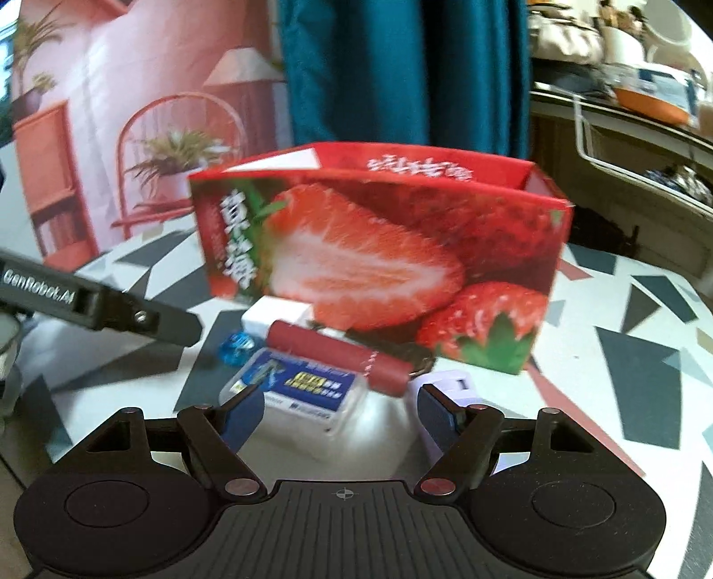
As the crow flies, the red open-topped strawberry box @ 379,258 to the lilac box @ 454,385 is 0.096 m.
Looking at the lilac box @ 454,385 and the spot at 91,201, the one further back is the spot at 91,201.
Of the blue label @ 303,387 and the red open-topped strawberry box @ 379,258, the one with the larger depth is the red open-topped strawberry box.
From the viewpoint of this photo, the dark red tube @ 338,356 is 0.211 m away.
